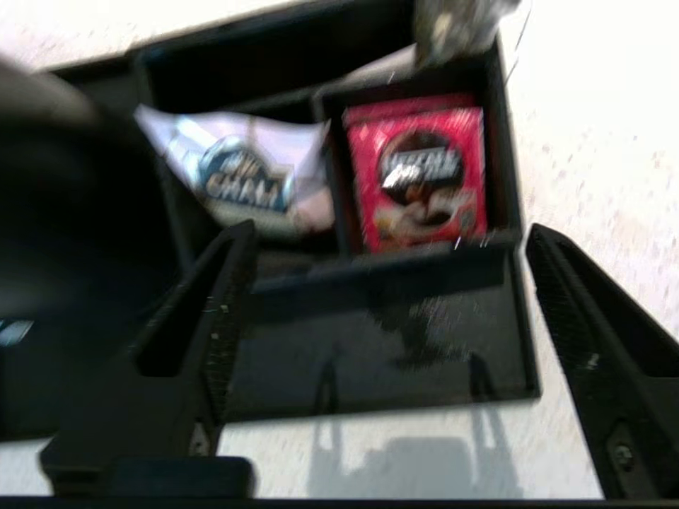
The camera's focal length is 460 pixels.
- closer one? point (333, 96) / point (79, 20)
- point (333, 96)
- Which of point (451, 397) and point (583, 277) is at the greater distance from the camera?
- point (451, 397)
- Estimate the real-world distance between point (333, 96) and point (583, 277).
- 14.5 cm
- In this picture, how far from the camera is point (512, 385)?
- 26.0 cm
